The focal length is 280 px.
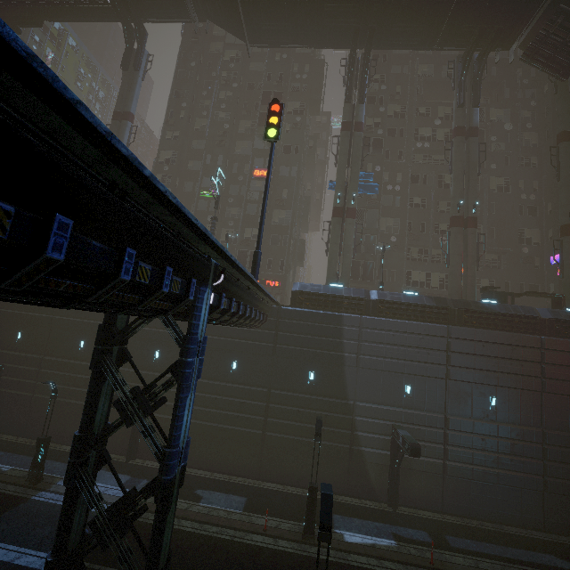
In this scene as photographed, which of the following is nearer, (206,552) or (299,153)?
(206,552)

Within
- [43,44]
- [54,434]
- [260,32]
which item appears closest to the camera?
[54,434]

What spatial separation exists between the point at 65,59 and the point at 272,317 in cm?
6919

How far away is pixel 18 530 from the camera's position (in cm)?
1273

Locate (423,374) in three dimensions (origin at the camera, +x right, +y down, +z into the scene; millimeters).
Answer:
(9499, 6139, 19547)

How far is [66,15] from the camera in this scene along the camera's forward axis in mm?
31297

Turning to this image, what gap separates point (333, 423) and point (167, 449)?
571 inches

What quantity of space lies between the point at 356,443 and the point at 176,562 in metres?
11.8

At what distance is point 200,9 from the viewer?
1176 inches

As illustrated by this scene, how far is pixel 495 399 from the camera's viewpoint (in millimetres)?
19000

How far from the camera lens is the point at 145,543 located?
12.9 m

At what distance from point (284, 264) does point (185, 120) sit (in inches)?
889

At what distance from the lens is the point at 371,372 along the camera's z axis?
65.8 ft

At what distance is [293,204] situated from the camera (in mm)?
34656

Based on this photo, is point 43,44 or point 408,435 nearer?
point 408,435

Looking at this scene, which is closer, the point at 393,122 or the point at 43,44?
the point at 393,122

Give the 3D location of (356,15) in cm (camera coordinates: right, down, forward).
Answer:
(632, -2375, 2512)

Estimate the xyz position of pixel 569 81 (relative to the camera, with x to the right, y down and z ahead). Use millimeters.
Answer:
(26131, -18688, 26172)

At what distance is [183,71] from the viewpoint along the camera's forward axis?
3778 cm

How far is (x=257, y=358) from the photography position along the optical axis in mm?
20906

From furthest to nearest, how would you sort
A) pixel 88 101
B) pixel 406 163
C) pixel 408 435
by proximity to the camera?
pixel 88 101
pixel 406 163
pixel 408 435

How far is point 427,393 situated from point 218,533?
1496 cm

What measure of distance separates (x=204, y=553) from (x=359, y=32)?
38.6 metres
